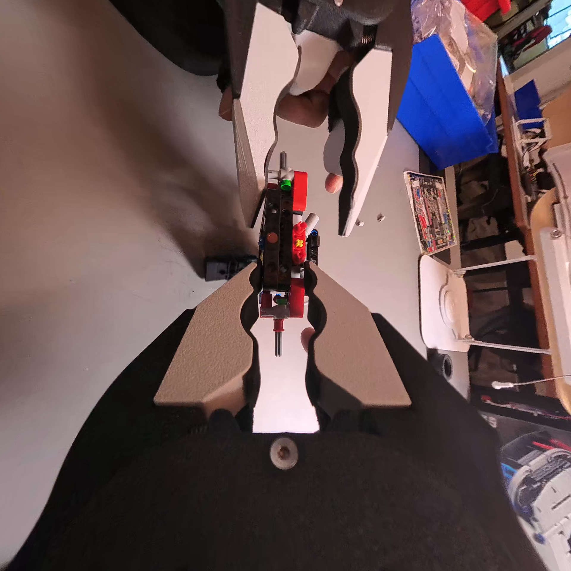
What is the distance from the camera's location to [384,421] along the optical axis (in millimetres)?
59

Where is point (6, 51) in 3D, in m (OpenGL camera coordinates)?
(-0.165, 0.138, -0.141)

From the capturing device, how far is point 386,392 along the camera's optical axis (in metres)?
0.065

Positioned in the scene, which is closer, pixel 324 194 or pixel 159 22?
pixel 159 22

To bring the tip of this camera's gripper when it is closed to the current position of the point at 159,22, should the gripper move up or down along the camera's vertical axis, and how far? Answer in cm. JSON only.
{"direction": "up", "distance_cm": 18.9}

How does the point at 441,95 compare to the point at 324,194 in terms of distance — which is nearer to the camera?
the point at 324,194

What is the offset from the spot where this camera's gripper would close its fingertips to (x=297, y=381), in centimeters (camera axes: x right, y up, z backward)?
(1.2, -11.0, -8.7)

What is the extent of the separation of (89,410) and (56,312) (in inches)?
2.43

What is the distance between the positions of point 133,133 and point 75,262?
104 mm

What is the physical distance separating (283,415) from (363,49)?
0.277 metres

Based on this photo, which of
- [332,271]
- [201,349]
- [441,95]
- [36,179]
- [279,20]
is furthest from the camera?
[441,95]

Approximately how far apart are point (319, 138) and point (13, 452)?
1.241 ft

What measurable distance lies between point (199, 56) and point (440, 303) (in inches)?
19.69

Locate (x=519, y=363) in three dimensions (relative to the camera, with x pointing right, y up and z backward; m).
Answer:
(1.319, -0.441, -1.349)

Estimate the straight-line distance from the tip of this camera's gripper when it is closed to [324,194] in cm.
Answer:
18.5

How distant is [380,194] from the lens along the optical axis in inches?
15.04

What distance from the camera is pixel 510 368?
152.4 centimetres

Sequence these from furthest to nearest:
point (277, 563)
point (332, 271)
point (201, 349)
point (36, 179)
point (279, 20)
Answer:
point (332, 271) → point (36, 179) → point (279, 20) → point (201, 349) → point (277, 563)

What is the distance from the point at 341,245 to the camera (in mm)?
307

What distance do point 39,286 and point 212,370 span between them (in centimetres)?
13.9

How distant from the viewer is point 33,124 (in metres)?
0.145

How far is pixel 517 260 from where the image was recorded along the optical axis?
0.389 meters

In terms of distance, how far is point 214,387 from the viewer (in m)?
0.066

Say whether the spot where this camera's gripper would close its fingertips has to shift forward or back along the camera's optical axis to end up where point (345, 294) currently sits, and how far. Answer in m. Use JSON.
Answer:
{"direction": "back", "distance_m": 0.048}

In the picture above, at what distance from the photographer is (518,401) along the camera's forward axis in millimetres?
460

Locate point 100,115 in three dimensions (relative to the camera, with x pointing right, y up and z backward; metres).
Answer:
(-0.129, 0.118, -0.166)

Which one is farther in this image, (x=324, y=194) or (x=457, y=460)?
(x=324, y=194)
